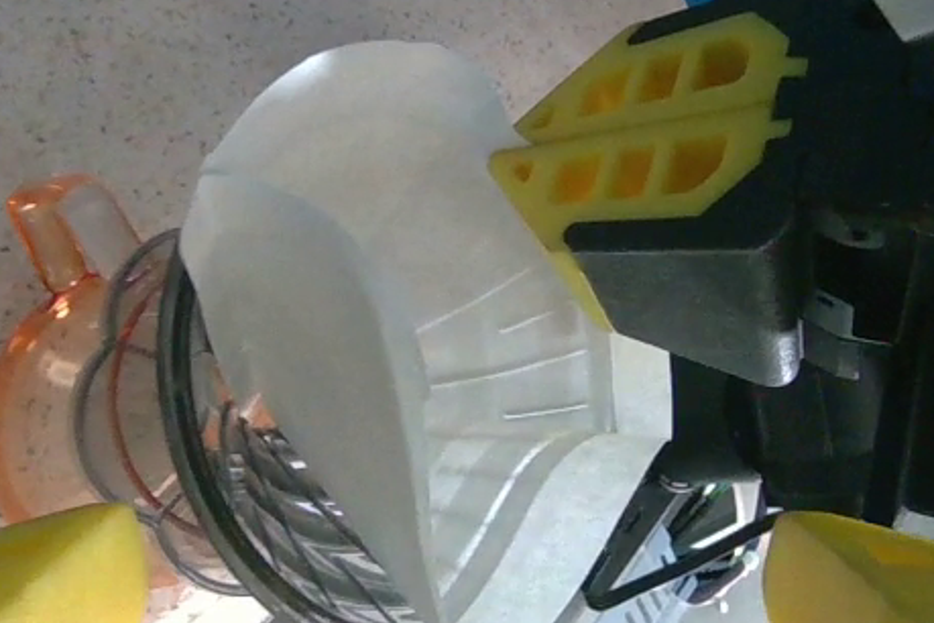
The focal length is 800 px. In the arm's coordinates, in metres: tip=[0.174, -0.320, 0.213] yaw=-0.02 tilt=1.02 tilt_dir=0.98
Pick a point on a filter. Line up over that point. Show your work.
Filter: pixel (401, 365)
Spot straight below the gripper: (274, 544)
Offset right in the picture: about 0.003 m
Offset up in the picture: about 0.025 m
Picture right, in the arm's axes = (cos(yaw), sin(yaw)) = (cos(-0.02), sin(-0.02)) = (1.000, -0.020)
Picture up, in the arm's axes = (-sin(yaw), cos(yaw)) = (0.020, 1.000)
Move = offset right * picture right + offset up * picture up = 0.003 * (1.000, -0.020) + 0.025 * (0.020, 1.000) = (0.004, 0.025) m
Goal = tip + move = (0.174, -0.320) + (0.004, 0.025) = (0.178, -0.295) m
Length of the move = sqrt(0.004^2 + 0.025^2) = 0.025 m
Lined up already (within 0.02 m)? 0.025 >= 0.02, so no
